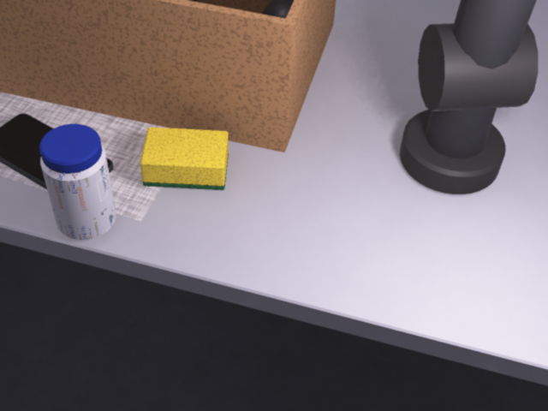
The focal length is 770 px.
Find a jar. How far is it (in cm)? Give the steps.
Location: (78, 181)
Edges: (64, 125), (92, 237)
Apparent size = sqrt((92 - 64)^2 + (237 - 125)^2) = 115 px
Actual size: about 11.6 cm
Depth = focal length * actual size / apparent size = 770 * 11.6 / 115 = 77.7 cm
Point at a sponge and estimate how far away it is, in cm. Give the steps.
Location: (185, 158)
Edges: (141, 156), (227, 160)
Apparent size = sqrt((227 - 141)^2 + (160 - 156)^2) = 86 px
Actual size: about 9.0 cm
Depth = focal length * actual size / apparent size = 770 * 9.0 / 86 = 80.6 cm
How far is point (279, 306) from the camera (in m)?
0.749
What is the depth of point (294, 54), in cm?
79.1
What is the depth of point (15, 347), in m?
1.637
